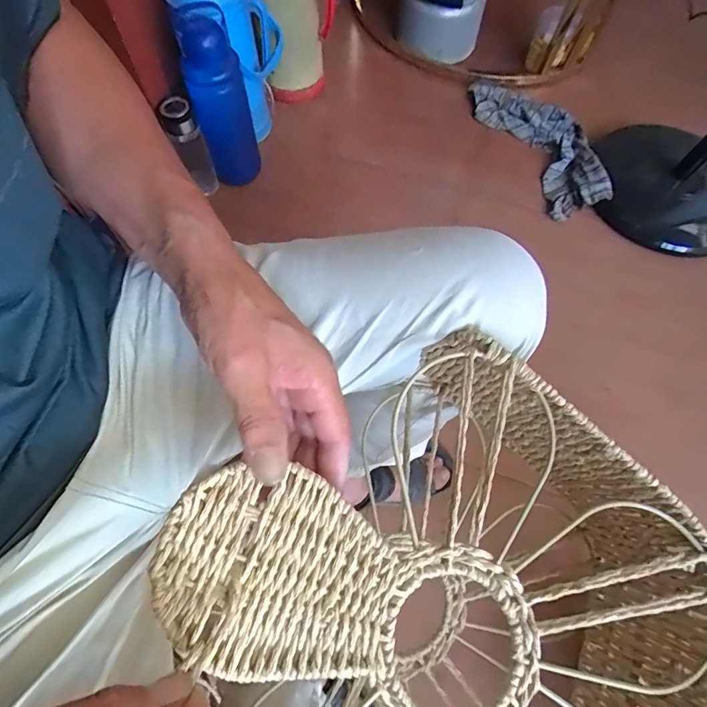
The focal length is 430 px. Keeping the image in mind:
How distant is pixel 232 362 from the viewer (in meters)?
0.24

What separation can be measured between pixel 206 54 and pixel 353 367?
2.329 ft

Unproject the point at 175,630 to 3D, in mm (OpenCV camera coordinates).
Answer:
(-95, 148, 232)

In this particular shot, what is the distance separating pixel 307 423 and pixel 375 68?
4.142ft

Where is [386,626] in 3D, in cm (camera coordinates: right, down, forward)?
(1.9, 15.8, 25.2)

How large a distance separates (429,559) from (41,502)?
0.817 ft

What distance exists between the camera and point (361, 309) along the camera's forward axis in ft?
1.07

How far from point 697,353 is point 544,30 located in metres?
0.86

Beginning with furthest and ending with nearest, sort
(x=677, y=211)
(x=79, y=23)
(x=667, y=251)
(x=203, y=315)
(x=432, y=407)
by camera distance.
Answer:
(x=677, y=211) > (x=667, y=251) > (x=432, y=407) > (x=79, y=23) > (x=203, y=315)

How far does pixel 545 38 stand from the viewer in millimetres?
1107

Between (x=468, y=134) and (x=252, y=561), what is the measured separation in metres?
1.13

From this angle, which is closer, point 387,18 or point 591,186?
point 591,186

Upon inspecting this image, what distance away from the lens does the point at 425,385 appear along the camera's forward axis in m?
0.41

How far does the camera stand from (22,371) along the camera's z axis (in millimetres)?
248

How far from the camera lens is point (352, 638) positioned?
247 millimetres

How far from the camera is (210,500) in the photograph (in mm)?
251

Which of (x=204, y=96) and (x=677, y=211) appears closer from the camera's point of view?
(x=204, y=96)

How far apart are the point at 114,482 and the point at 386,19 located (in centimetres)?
127.8

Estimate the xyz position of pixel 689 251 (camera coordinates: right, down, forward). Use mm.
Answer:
(717, -218, 928)

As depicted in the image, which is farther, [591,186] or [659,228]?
[659,228]

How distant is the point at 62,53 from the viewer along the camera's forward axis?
0.29 m

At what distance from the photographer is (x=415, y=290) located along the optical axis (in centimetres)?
31.4

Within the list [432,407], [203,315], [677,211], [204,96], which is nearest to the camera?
[203,315]
